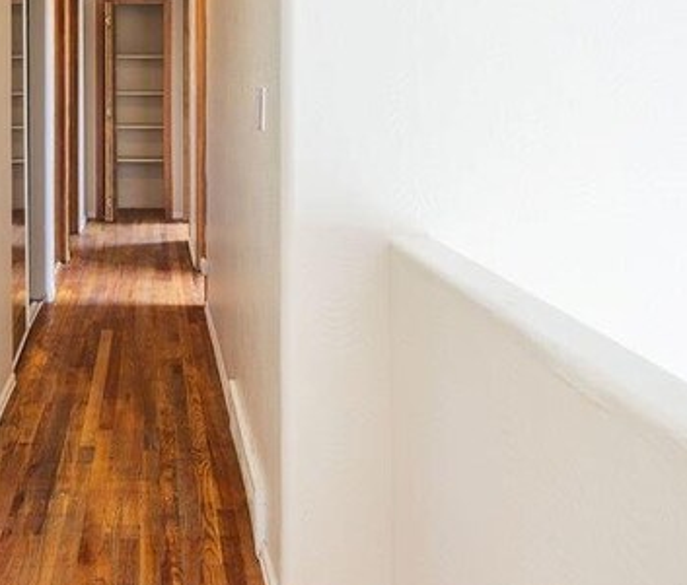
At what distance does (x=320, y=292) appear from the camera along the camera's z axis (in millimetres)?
2559

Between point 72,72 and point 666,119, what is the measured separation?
19.8ft

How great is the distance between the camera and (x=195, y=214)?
780cm

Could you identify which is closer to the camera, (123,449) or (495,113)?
(495,113)

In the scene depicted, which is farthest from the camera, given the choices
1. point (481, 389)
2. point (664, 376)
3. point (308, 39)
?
point (308, 39)

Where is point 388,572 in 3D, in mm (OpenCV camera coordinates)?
(95, 608, 2652)

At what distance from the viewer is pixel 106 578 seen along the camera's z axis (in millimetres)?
2871

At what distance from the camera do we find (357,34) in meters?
2.48

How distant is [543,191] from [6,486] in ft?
6.16

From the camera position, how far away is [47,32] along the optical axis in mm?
5950

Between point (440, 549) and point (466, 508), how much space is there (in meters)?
0.23

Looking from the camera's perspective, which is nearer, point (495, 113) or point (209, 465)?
point (495, 113)

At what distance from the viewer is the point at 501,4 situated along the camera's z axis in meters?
2.51

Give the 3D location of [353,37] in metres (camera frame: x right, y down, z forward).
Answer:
(0.02, -0.53, 2.48)

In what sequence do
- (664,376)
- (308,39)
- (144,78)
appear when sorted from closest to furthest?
(664,376), (308,39), (144,78)

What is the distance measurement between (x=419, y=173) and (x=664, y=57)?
1.90ft

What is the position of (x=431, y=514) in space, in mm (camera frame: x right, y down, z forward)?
(159, 407, 2245)

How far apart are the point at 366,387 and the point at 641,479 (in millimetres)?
1385

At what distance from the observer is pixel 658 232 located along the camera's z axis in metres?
2.63

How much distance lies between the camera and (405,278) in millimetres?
2390

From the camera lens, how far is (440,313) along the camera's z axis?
6.92 feet

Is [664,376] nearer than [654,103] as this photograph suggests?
Yes

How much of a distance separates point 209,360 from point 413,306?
3.02 meters
